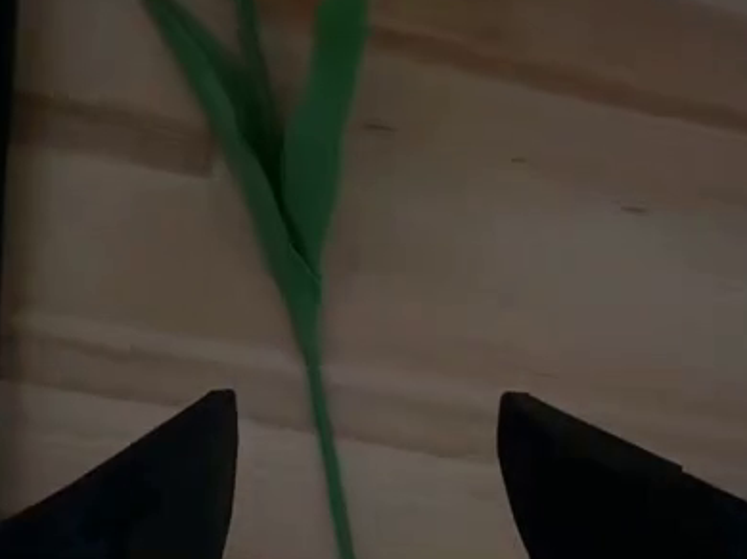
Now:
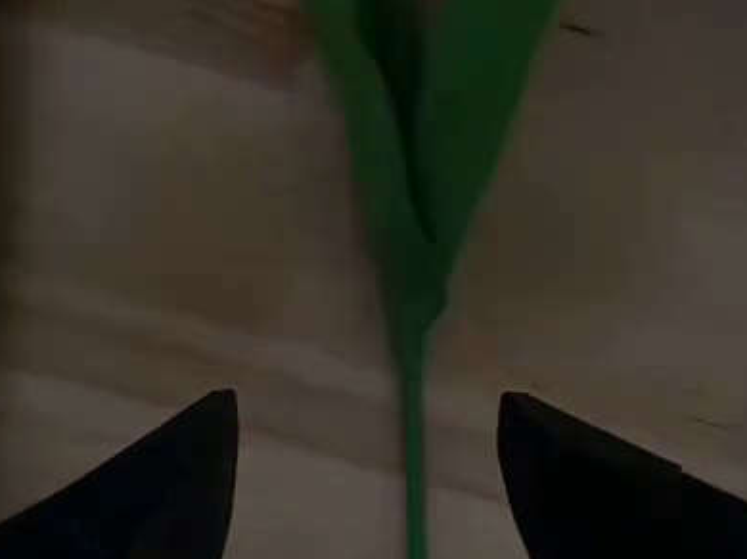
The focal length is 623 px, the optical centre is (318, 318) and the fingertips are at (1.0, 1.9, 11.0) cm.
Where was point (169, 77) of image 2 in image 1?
[128, 175]
